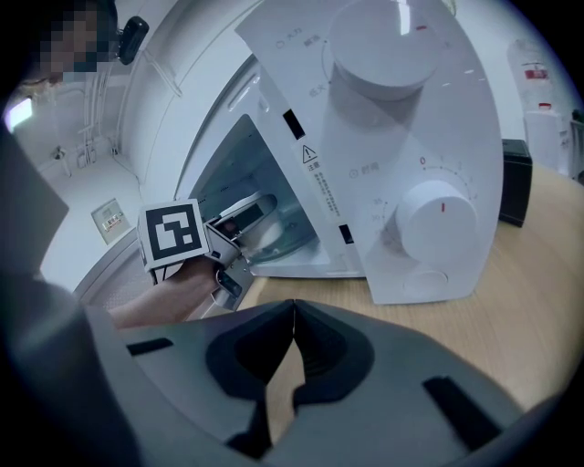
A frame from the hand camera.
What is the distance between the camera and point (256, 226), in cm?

approximately 20.5 cm

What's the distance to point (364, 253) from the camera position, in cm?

approximately 9.3 cm

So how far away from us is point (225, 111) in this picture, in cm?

approximately 9.4 cm

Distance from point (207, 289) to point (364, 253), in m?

approximately 0.194 m

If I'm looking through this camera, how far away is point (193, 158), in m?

approximately 0.146 m

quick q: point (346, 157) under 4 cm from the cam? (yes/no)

no

